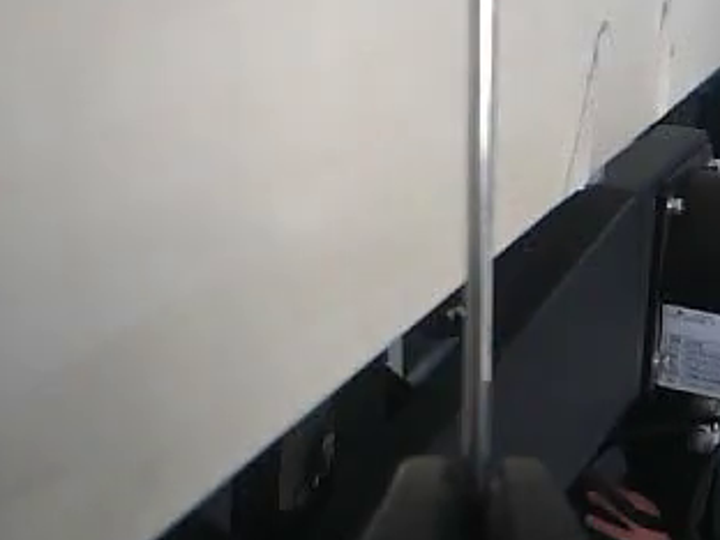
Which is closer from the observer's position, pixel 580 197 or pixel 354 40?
pixel 354 40

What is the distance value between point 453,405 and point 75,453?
0.511 feet

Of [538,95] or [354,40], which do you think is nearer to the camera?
[354,40]

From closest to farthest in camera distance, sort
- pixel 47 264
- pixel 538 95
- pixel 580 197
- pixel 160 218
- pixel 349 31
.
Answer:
1. pixel 47 264
2. pixel 160 218
3. pixel 349 31
4. pixel 538 95
5. pixel 580 197

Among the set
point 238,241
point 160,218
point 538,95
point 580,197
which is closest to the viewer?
point 160,218

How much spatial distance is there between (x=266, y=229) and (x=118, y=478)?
0.058m

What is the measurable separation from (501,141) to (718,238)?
0.500 ft

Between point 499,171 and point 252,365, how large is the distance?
14.0 centimetres

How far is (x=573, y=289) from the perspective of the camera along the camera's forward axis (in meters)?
0.396

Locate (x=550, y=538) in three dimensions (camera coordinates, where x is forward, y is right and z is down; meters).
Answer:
(0.096, 0.016, 0.023)

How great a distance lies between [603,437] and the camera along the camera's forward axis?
0.460m

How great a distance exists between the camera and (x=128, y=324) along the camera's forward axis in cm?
20.0

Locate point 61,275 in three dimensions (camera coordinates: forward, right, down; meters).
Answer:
(0.183, -0.046, 0.001)

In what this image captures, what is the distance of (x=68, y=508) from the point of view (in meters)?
0.194

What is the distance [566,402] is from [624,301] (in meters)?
0.062

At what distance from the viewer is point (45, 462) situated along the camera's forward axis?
18.7 cm

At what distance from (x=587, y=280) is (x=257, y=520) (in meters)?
0.194

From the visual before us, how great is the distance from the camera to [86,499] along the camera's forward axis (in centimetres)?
19.8

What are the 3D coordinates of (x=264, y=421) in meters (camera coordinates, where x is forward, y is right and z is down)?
(0.245, -0.020, 0.032)

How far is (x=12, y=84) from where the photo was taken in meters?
0.169

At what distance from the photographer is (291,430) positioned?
26.2cm

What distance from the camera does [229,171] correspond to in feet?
0.721

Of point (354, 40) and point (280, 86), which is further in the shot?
point (354, 40)
